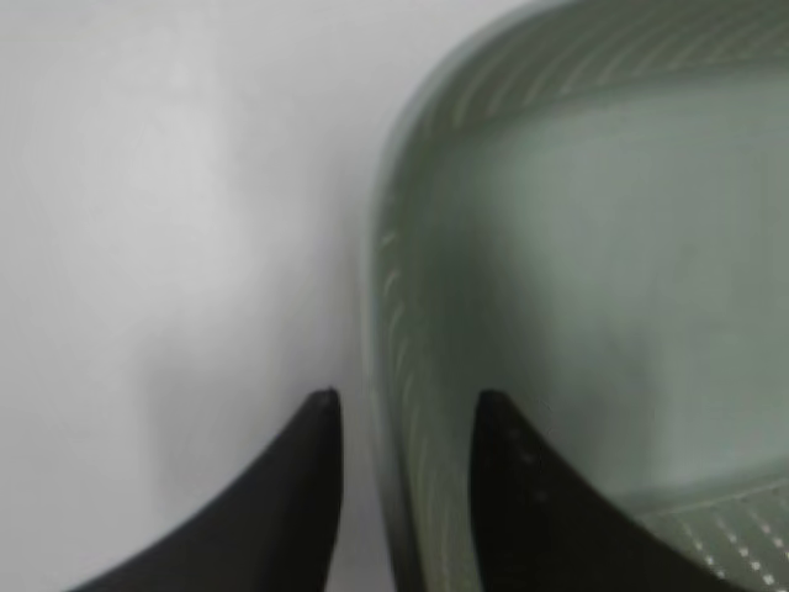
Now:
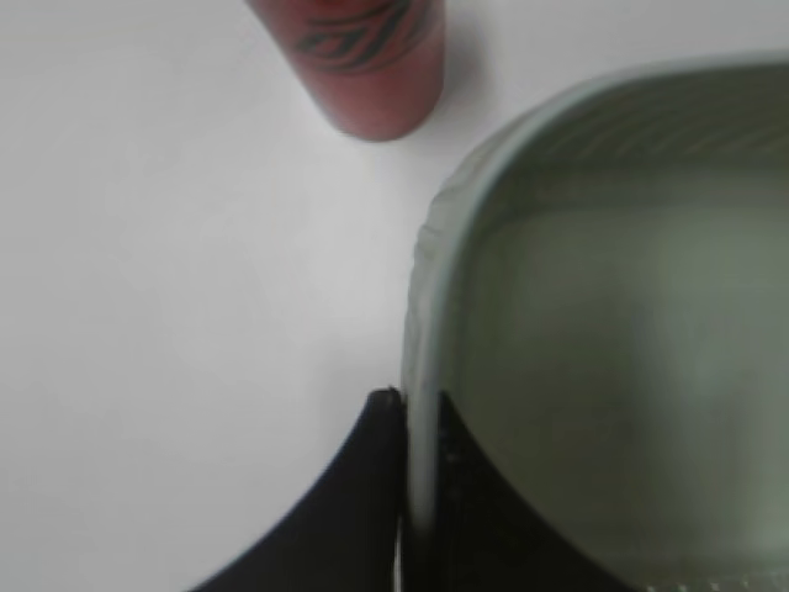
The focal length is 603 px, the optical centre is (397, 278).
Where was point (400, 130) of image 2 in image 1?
out of view
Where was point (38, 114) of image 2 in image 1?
out of view
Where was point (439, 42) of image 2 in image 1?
out of view
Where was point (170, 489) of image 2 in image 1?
out of view
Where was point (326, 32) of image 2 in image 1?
out of view
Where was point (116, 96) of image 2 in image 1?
out of view
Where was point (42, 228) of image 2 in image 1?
out of view
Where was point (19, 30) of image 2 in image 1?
out of view
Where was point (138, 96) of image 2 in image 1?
out of view
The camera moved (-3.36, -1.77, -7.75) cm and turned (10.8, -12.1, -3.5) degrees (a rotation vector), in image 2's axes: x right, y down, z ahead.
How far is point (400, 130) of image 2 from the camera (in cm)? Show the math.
Match in image 1: out of view, so can't triangulate
Depth ≈ 24.1 cm
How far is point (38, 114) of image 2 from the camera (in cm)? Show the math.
Match in image 1: out of view, so can't triangulate
Depth ≈ 26.0 cm
